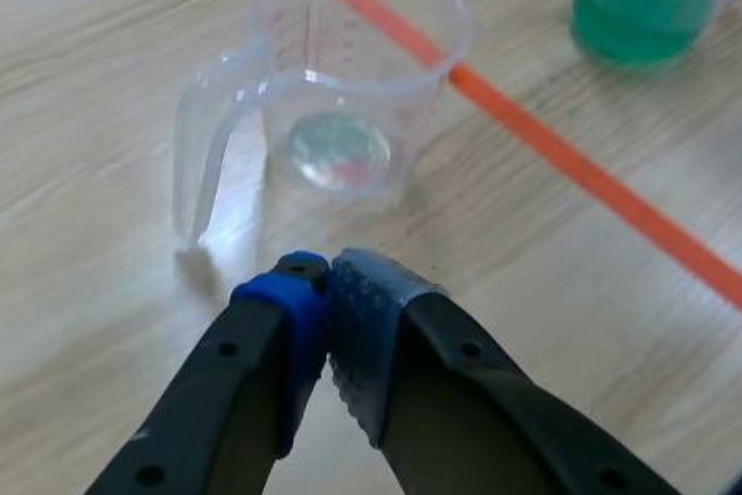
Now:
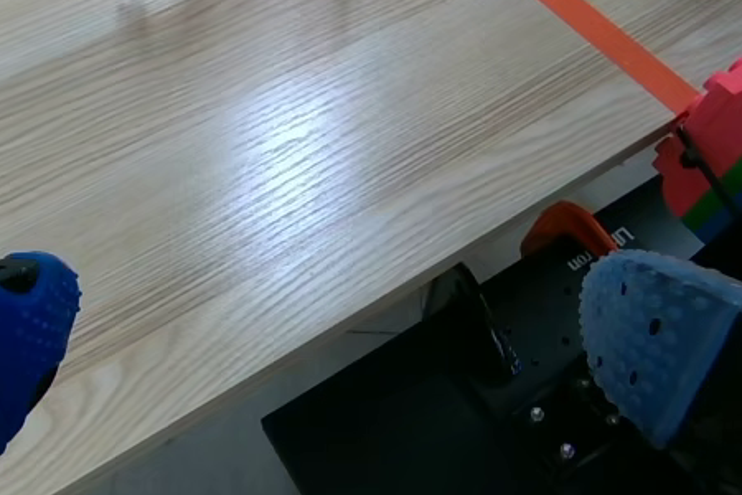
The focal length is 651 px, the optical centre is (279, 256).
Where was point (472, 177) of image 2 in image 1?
hidden
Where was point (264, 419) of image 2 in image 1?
out of view
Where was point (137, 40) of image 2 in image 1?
[205, 301]
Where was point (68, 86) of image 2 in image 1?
[129, 368]
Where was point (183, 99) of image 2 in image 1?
hidden
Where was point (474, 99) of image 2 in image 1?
[604, 367]
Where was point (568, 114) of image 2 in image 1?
[708, 382]
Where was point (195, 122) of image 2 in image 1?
hidden
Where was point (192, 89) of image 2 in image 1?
hidden
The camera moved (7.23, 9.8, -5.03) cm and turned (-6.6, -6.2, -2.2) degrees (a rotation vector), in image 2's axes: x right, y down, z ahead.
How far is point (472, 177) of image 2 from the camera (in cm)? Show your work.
Same point in image 1: hidden, so can't triangulate
Depth by eye ≈ 29.3 cm
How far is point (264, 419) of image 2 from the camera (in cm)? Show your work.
Same point in image 1: out of view, so can't triangulate
Depth by eye ≈ 49.5 cm
